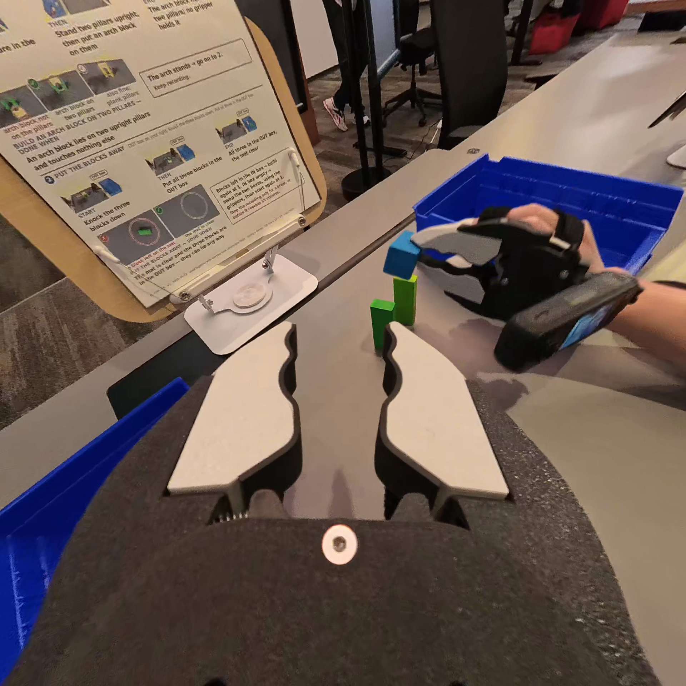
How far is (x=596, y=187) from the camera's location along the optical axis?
1.443ft

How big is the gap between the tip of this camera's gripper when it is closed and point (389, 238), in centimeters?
50.2

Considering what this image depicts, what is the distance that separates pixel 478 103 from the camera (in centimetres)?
119.8

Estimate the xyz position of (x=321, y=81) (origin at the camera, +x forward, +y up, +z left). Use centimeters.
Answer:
(420.3, 381.2, 31.0)

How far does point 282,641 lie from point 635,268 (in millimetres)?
529

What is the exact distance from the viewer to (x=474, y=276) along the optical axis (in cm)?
27.5

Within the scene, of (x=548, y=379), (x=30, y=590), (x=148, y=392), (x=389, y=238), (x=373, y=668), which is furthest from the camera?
(x=389, y=238)

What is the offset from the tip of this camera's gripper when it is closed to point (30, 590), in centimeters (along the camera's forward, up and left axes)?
(11.3, -22.9, 27.9)

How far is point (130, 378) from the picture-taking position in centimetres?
47.3

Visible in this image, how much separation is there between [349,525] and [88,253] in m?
0.39

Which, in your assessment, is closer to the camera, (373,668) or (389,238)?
(373,668)

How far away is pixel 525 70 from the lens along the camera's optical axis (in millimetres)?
3040

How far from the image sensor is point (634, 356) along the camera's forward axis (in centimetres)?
36.0

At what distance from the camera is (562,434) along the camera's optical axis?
0.32 m

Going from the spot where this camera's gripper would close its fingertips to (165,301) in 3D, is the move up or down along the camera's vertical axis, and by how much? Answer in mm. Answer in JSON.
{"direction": "up", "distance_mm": 44}

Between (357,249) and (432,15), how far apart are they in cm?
101.5

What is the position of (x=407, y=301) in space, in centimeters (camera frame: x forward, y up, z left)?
(41.0, 5.9, -9.2)

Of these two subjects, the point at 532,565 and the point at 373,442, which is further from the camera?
the point at 373,442

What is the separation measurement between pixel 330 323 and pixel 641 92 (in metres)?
1.21

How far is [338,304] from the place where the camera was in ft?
1.64

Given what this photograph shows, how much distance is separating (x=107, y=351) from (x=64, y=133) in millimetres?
1697

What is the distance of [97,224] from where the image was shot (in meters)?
0.30

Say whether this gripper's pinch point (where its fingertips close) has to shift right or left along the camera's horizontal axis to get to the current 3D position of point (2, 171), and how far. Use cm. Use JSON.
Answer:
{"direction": "left", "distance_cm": 30.4}

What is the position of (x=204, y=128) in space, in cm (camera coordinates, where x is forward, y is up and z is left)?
(33.2, 24.8, 16.0)

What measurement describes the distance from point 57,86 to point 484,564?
447 millimetres

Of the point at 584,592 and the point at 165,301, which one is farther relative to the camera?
the point at 165,301

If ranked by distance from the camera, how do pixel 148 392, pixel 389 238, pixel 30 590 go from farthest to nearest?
pixel 389 238
pixel 148 392
pixel 30 590
